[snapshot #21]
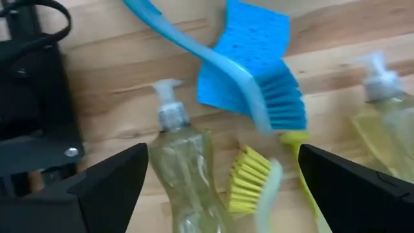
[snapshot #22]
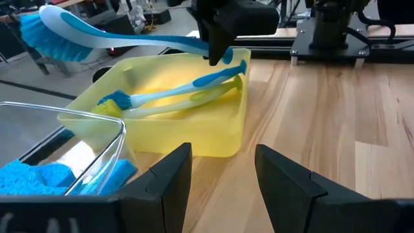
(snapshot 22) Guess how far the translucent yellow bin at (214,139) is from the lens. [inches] The translucent yellow bin at (214,139) sits about 9.9 inches away.
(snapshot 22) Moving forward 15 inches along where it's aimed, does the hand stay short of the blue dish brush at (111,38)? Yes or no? no
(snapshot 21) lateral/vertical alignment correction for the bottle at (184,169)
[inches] 1.2 inches left and 1.9 inches down, then it's aligned.
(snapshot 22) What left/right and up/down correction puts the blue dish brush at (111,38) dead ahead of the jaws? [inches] 4.8 inches left and 2.4 inches up.
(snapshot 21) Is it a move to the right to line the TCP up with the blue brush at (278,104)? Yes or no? yes
